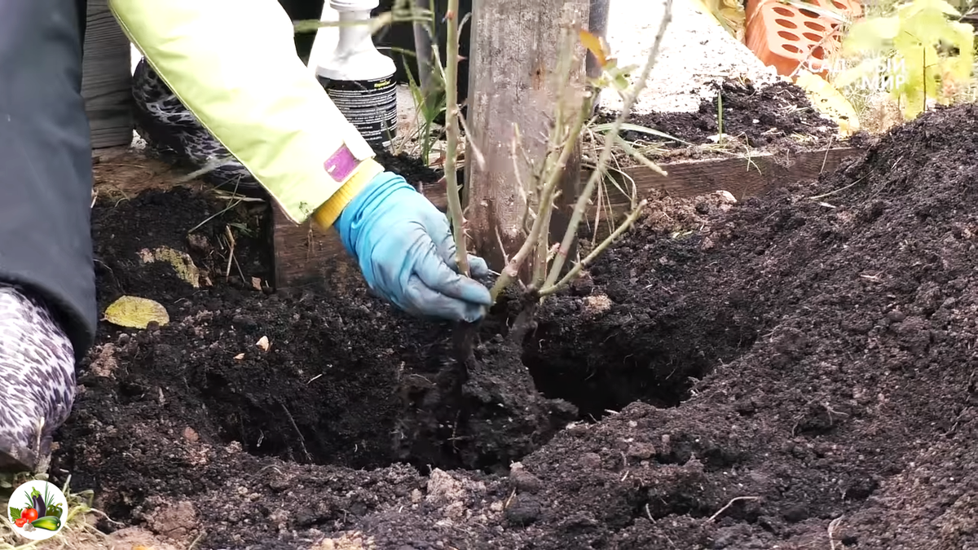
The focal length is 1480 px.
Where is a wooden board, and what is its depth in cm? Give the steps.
Location: (683, 182)
Edges: (277, 261), (859, 152)
Apparent size = √((859 − 277)² + (261 − 152)²) = 592 px
True size ≈ 66.8 cm
Depth = focal length × true size / apparent size = 1480 × 66.8 / 592 = 167.0 cm
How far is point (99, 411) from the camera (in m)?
1.336
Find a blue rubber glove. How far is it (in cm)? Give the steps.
Location: (411, 253)
Edges: (356, 195), (475, 319)
Apparent size = √((475 − 356)² + (319 − 195)²) = 172 px
True size ≈ 16.0 cm
Depth = focal length × true size / apparent size = 1480 × 16.0 / 172 = 137.7 cm
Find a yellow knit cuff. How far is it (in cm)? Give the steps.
Location: (346, 193)
Edges: (316, 224), (376, 161)
Apparent size = √((376 − 316)² + (224 − 161)²) = 87 px
True size ≈ 8.2 cm
Depth = focal length × true size / apparent size = 1480 × 8.2 / 87 = 139.5 cm
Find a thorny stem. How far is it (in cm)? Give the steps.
Location: (539, 209)
Edges: (493, 300), (587, 108)
Apparent size = √((587 − 493)² + (300 − 108)²) = 214 px
True size ≈ 18.9 cm
Depth = focal length × true size / apparent size = 1480 × 18.9 / 214 = 130.7 cm
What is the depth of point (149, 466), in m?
1.294
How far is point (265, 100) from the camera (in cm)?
134.1
